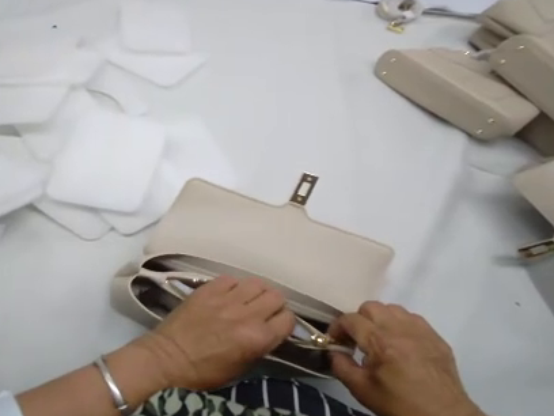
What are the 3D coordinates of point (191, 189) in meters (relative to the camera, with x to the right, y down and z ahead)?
(-0.088, -0.026, 0.431)

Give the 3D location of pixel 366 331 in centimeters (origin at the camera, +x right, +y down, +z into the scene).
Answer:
(6.7, 12.4, 36.9)

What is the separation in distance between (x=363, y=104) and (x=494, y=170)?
0.239 m

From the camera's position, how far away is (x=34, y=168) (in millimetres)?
478

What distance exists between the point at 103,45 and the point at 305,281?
0.551 metres

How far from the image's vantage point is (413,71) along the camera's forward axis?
69.8 cm

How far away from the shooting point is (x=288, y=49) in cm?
71.2

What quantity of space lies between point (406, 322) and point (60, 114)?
0.508 meters

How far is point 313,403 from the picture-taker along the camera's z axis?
36.4 cm

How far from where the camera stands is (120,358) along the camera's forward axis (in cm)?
31.2

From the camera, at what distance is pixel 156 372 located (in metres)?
0.314

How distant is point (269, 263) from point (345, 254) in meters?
0.081

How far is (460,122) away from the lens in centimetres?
69.9

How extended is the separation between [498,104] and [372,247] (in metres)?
0.394

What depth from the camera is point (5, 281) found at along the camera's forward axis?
1.534 ft

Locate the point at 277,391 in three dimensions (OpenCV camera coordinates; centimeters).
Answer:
(-0.3, 18.2, 36.3)

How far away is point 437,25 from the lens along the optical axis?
852mm
